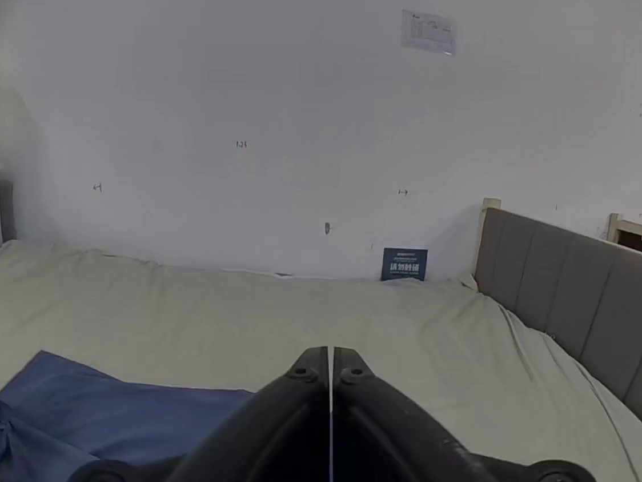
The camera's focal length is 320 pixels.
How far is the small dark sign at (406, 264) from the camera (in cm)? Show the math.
Physical size ≈ 17.4 cm
Endpoints: (382, 264), (425, 264)
Size in the image = 425 − 382 = 43 px
Distance = focal length × physical size ÷ size in the image = 320 × 17.4 ÷ 43 = 129.5 cm
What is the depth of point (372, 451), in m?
0.064
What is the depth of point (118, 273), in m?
0.925
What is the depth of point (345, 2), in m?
1.088
